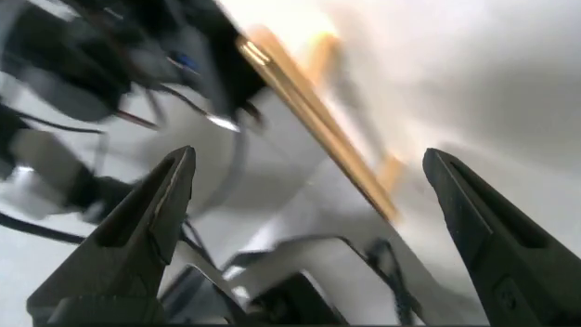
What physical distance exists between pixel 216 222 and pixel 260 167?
0.224 meters

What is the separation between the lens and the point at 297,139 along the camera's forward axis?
81.5 centimetres

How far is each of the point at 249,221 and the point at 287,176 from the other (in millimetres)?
194

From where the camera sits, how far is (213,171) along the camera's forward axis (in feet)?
2.541

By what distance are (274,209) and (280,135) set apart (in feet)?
0.914

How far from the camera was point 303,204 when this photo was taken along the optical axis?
3.229 feet

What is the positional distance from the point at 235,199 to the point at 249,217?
0.328ft

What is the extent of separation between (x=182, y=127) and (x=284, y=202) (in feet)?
1.356

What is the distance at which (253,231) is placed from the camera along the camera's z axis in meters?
0.983

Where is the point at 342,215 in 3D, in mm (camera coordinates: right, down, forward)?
(154, 153, 890)

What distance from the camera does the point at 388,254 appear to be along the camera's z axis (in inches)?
29.77

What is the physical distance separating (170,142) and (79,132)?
0.579ft

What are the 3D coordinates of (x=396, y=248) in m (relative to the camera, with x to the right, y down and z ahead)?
(0.263, 0.210, 0.752)

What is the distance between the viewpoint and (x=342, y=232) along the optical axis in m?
0.871

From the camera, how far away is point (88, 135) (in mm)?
628

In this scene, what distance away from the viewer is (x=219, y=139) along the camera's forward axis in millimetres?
721

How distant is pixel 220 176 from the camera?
31.31 inches

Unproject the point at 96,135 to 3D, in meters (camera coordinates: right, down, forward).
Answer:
(-0.402, -0.059, 0.629)
